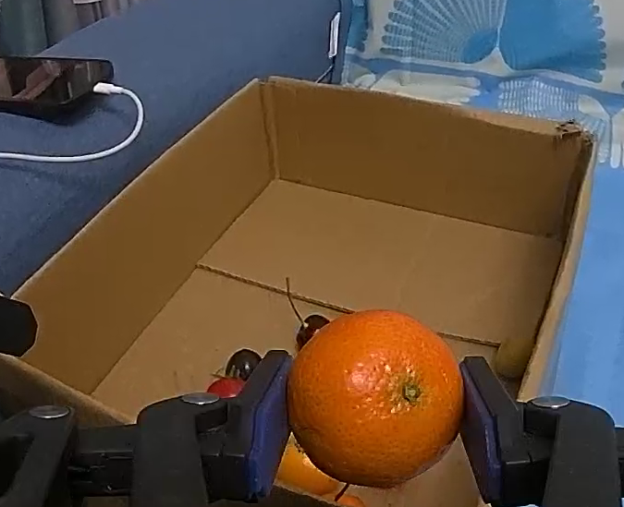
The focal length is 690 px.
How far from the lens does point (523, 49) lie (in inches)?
29.81

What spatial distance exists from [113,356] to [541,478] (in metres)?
0.408

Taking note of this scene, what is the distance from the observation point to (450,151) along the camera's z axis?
0.528 meters

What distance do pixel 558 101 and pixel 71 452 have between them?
75.7cm

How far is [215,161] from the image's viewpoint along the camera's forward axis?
538mm

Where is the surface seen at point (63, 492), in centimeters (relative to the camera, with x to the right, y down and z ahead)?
(-3.2, 3.1, 8.1)

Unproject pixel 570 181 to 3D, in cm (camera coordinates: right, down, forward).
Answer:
(19.2, -5.3, 48.9)

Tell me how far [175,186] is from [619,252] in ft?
1.213

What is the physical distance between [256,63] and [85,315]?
33.9 centimetres

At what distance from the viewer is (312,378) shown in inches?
4.99

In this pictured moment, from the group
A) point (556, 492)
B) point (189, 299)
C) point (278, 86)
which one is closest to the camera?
point (556, 492)

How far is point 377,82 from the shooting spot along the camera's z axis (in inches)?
33.07

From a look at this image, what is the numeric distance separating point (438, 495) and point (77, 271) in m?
0.252

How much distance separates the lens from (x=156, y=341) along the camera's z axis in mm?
481

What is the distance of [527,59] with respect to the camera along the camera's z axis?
2.500ft

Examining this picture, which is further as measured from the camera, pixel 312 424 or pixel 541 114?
pixel 541 114

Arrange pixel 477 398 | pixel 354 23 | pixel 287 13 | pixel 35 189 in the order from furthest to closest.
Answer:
pixel 354 23, pixel 287 13, pixel 35 189, pixel 477 398

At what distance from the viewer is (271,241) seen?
0.558 m

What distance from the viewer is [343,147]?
22.56 inches

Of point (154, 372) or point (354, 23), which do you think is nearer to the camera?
point (154, 372)

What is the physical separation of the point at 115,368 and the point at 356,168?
0.849ft

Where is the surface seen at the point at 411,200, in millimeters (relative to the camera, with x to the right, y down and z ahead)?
(83, -44, 573)

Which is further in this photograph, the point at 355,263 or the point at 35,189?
the point at 355,263
